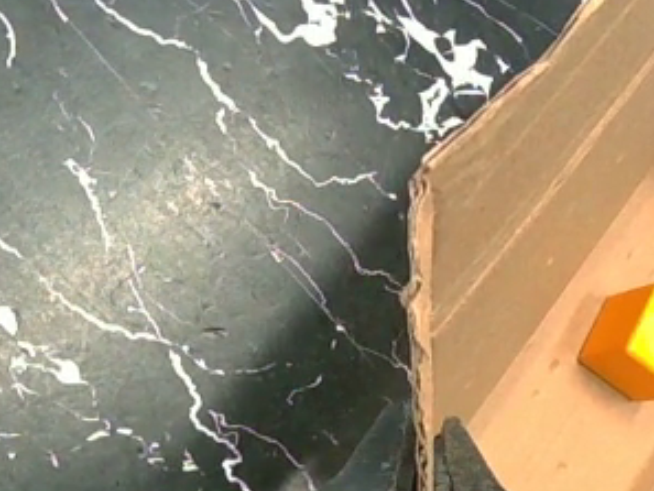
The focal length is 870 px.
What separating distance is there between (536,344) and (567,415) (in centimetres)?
2.7

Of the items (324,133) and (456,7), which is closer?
(324,133)

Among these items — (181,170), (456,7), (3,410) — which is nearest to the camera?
(3,410)

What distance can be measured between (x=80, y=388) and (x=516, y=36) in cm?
19.1

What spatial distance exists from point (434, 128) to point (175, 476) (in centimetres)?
14.1

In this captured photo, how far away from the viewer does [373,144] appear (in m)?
0.288

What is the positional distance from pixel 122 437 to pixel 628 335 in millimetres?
158

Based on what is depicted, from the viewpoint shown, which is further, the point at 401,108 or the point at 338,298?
the point at 401,108

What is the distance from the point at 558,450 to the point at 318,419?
0.083 meters

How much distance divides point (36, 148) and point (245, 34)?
0.073 metres

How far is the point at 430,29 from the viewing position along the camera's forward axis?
0.304 m

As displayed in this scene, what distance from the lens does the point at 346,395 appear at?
26.8cm

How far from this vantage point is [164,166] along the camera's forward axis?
0.874 ft

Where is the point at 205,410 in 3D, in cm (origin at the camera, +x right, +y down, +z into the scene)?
(-3.5, 4.8, 25.5)

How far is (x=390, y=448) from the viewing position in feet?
0.395

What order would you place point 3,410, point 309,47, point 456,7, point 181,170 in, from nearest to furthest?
1. point 3,410
2. point 181,170
3. point 309,47
4. point 456,7

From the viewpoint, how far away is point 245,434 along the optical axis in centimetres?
25.7

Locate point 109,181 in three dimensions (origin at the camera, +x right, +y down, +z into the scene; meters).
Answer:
(-0.062, -0.018, 0.261)

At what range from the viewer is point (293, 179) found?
278 millimetres

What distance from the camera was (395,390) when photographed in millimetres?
272

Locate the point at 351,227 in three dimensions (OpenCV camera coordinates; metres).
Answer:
(0.008, -0.005, 0.280)

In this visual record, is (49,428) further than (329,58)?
No

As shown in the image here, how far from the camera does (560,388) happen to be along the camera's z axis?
0.283m
